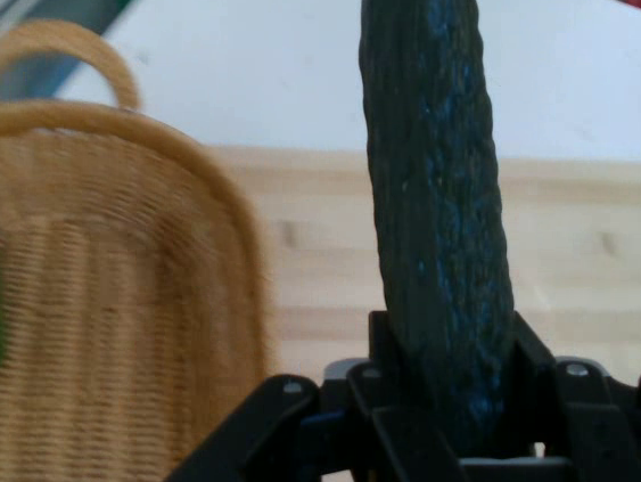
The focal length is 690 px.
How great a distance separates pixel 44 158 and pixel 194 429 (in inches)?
8.01

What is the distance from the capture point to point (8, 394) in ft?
1.342

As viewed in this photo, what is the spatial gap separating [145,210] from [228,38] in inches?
7.78

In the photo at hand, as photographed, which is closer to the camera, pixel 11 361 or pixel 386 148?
pixel 386 148

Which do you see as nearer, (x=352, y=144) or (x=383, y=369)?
(x=383, y=369)

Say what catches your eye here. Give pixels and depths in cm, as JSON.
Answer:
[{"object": "basket", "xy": [113, 334], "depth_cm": 43.5}, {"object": "cucumber", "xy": [436, 187], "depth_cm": 14.7}]

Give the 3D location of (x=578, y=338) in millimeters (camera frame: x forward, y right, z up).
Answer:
(489, 182, -69)

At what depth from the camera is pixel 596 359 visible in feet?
1.574

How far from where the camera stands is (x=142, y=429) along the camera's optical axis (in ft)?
1.337

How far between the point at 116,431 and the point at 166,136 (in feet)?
0.603

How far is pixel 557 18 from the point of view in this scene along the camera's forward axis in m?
0.663

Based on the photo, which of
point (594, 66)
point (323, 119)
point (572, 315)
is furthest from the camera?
point (594, 66)

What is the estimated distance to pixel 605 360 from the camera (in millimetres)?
481

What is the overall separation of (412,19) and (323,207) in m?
0.369

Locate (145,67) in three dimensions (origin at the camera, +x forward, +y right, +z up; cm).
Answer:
(55.8, -14.2, 14.0)

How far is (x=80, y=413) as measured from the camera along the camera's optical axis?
409mm

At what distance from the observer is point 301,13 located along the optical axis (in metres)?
0.616

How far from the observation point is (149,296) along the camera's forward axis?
0.450m
